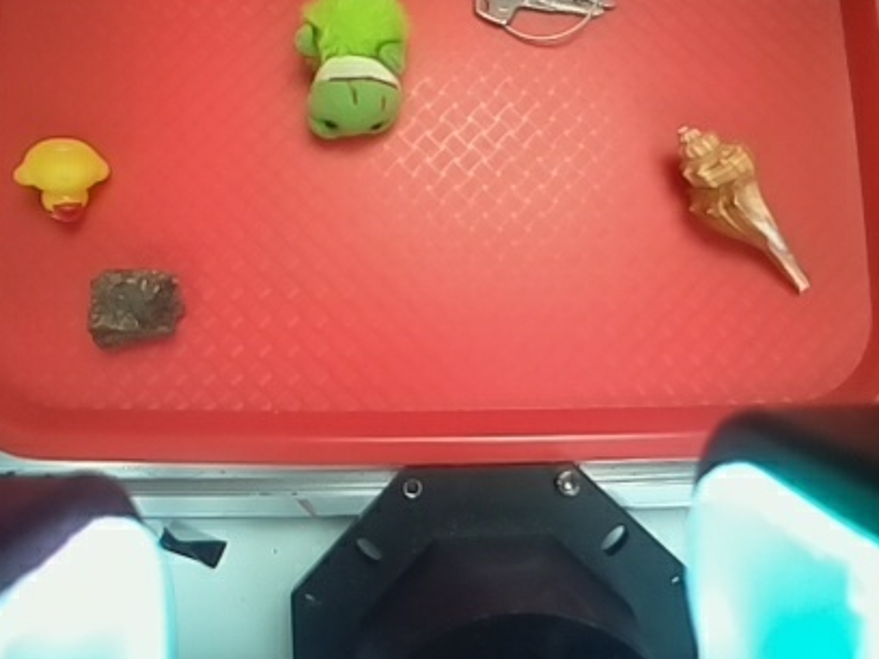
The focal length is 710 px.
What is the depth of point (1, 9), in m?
0.30
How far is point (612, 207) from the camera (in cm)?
28.8
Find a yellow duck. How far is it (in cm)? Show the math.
Position in the image: (61, 175)
Endpoints: (31, 149), (90, 196)
Size in pixels = √((90 - 31)² + (196 - 149)²) = 75 px
Physical size ≈ 2.8 cm
Distance = focal length · physical size / size in pixels = 710 · 2.8 / 75 = 26.5 cm
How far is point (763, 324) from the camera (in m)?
0.28
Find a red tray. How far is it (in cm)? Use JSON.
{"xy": [427, 393], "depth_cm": 28.0}
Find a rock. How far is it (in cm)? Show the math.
Position in the image: (134, 309)
Endpoints: (89, 309), (184, 309)
Size in pixels = 184 - 89 = 95 px
Physical size ≈ 3.4 cm
Distance = focal length · physical size / size in pixels = 710 · 3.4 / 95 = 25.4 cm
